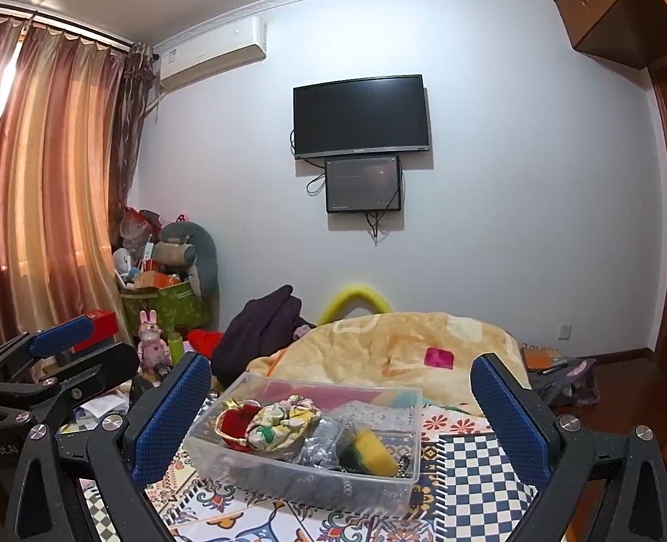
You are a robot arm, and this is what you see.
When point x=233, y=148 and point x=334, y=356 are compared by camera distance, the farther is point x=233, y=148.
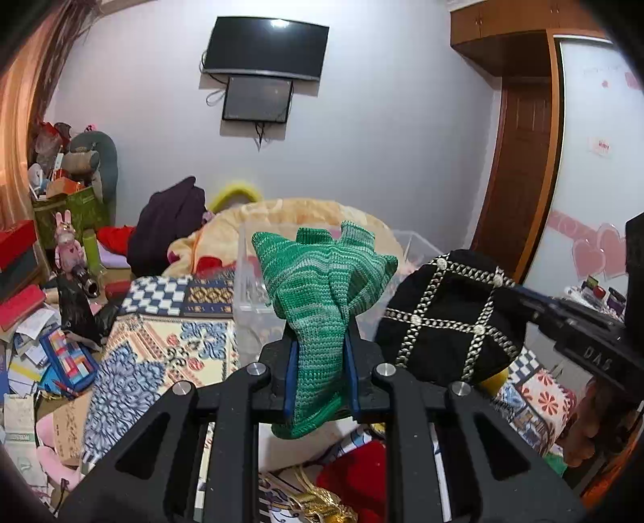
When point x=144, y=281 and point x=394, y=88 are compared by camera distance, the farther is point x=394, y=88.
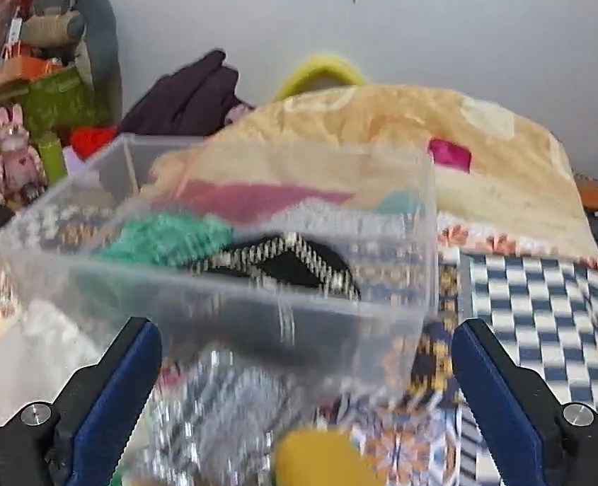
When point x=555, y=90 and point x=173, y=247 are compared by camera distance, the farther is point x=555, y=90.
